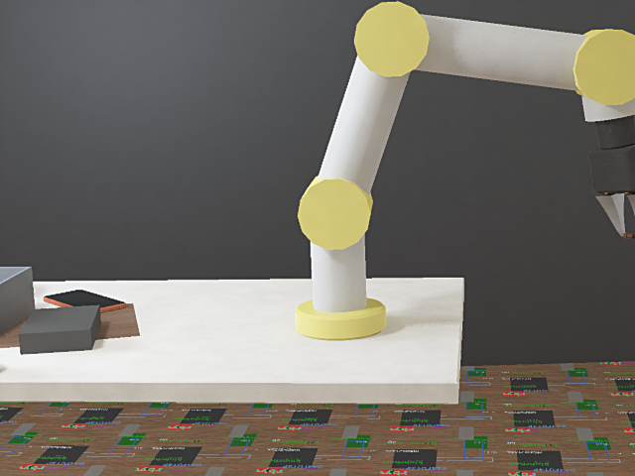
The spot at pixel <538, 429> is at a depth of 3.62 meters.
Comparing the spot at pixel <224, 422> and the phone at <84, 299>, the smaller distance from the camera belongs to the phone at <84, 299>.
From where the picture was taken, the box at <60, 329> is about 1.64 meters away.
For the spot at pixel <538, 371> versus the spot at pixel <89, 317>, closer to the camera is the spot at pixel <89, 317>.
